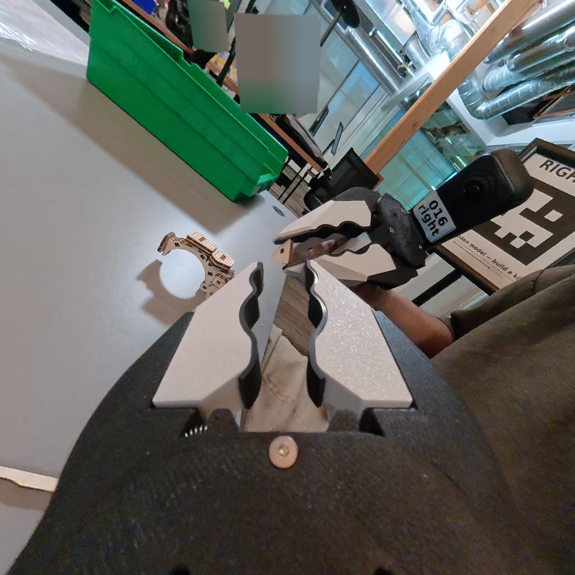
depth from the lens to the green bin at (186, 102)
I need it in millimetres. About 340 millimetres.
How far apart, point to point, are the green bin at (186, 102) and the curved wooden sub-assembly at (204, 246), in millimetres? Somewhere around 280 millimetres.
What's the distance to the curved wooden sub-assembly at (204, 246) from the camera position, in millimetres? Maybe 194 millimetres.
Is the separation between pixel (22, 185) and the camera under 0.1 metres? Nope
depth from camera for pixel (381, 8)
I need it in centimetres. I'd say 363.1 centimetres.
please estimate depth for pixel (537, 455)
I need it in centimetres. It's about 16.1 centimetres away.
